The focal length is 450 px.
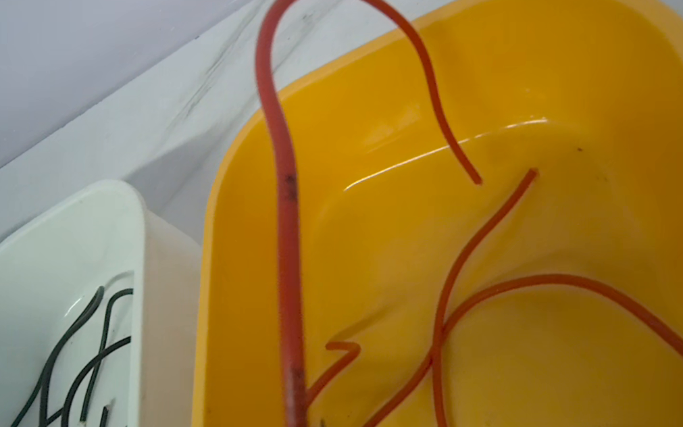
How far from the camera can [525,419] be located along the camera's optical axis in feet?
0.538

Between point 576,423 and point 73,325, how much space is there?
286 millimetres

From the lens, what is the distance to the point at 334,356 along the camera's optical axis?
201mm

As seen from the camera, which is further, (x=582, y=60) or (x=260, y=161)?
(x=260, y=161)

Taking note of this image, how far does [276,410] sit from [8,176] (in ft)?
1.403

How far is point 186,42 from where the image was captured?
39.5 cm

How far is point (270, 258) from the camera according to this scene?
198mm

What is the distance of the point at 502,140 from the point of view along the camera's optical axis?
20.0 cm

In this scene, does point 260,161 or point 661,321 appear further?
point 260,161

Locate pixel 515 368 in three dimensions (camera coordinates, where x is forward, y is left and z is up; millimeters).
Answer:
(170, -61, -51)

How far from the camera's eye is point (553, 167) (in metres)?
0.188

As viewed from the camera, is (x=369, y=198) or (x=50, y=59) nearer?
(x=369, y=198)

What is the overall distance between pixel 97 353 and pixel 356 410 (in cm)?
18.1

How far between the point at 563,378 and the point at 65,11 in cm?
41.4

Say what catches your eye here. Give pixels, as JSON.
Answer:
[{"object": "thin orange-red wire", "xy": [283, 198]}]

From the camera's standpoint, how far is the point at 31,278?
27.2 cm

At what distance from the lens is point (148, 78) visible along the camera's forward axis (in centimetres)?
37.3

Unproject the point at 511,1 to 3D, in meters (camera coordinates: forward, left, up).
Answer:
(0.155, -0.056, 0.066)
